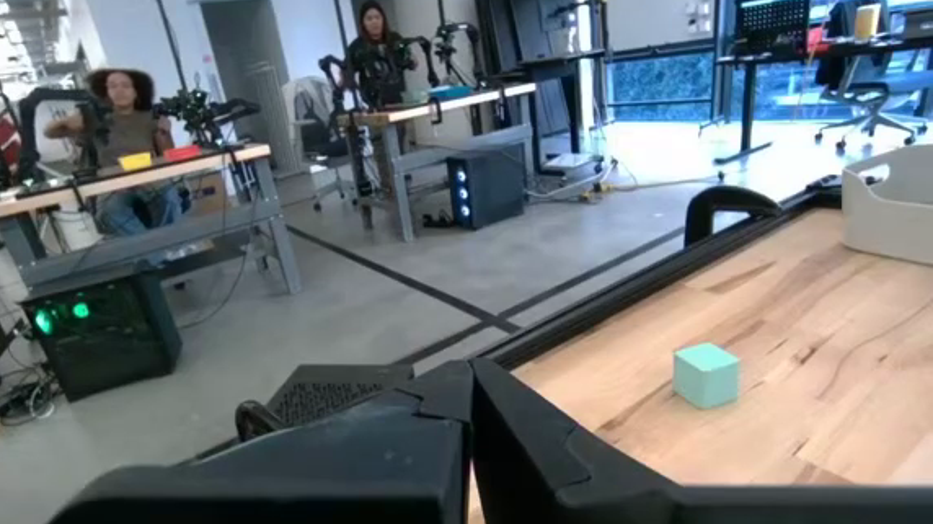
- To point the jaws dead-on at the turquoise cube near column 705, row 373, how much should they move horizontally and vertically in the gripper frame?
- 0.180 m right and 0.114 m down
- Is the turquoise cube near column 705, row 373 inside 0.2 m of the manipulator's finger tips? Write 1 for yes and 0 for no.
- 0
